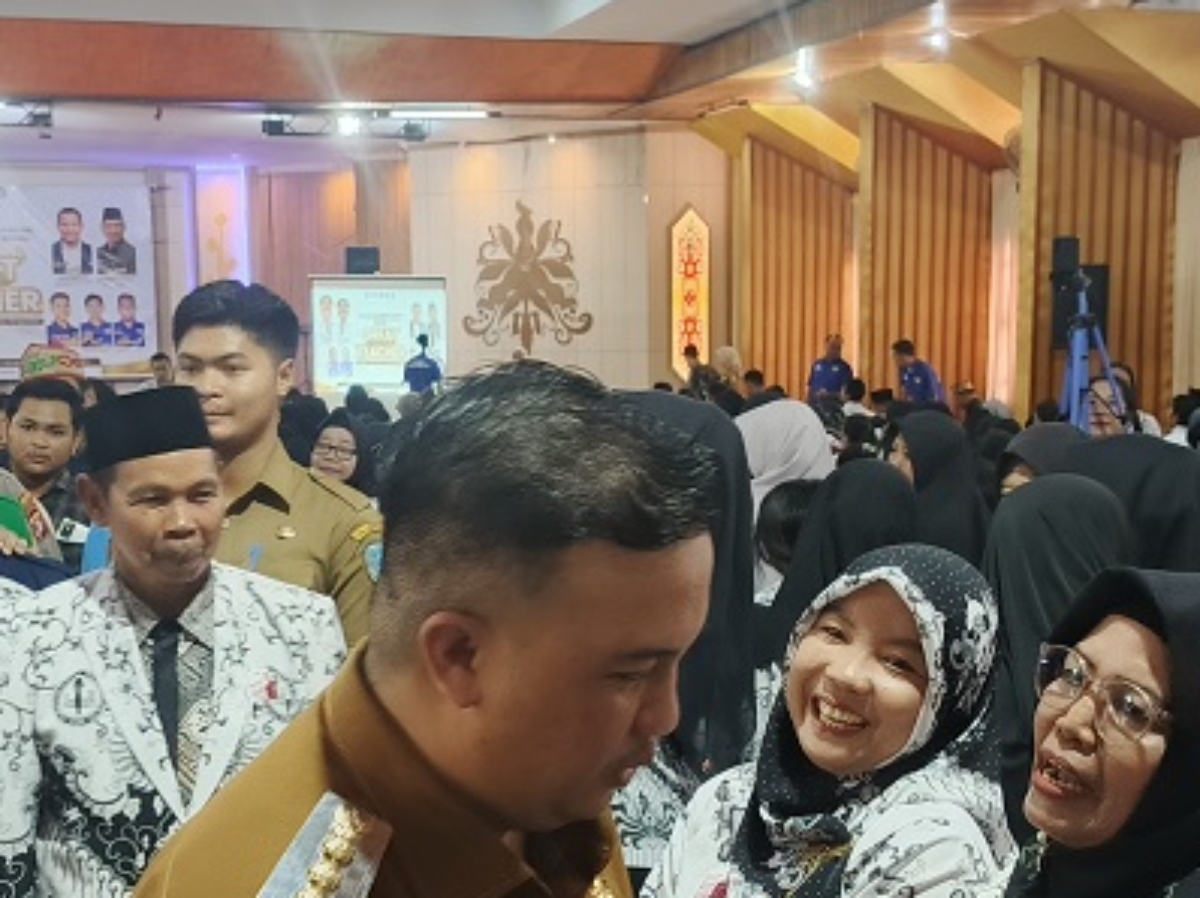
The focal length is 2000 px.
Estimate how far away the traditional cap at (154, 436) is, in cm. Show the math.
Opposite edges: (79, 453), (208, 425)
Real span ≈ 16.9 cm
Span in the image = √((208 − 79)² + (453 − 425)²) = 132 px
Distance = focal length × real span ÷ span in the image = 2000 × 16.9 ÷ 132 = 256.1 cm
